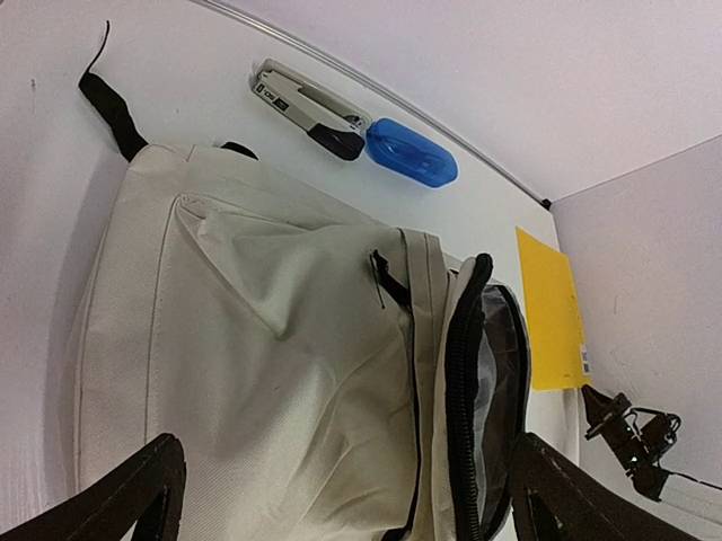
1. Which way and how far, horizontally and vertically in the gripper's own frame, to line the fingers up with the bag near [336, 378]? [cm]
left 0.8, down 4.3
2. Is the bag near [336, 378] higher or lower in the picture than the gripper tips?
higher
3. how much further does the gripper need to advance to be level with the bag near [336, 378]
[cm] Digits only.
7.9
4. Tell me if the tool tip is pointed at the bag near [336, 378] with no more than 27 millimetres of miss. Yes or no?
no
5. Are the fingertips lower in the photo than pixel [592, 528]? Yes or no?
no
